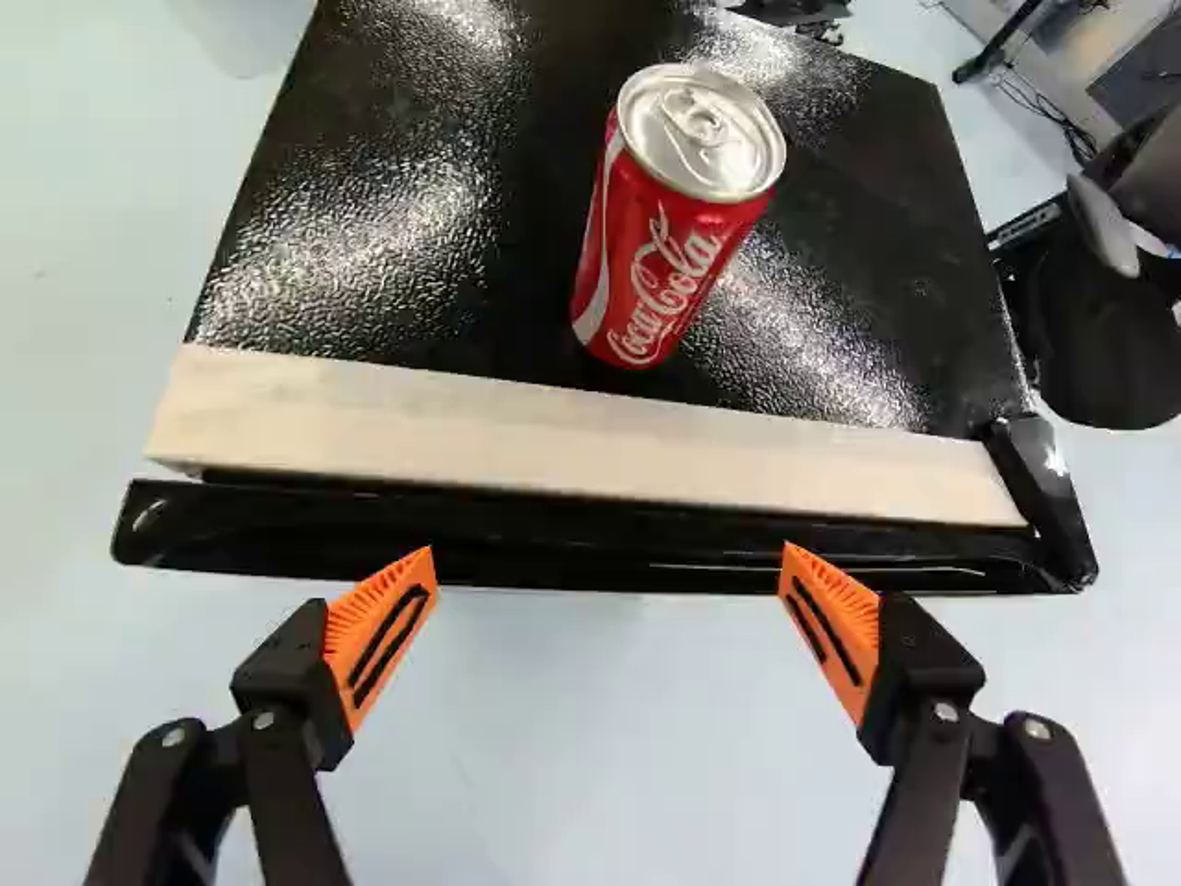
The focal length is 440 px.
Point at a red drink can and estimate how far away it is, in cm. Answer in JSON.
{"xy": [668, 229], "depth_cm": 14.2}
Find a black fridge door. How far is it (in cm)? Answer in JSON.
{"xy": [556, 539], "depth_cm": 18.8}
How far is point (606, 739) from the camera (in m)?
0.883
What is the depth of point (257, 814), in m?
0.085
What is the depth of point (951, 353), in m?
0.279
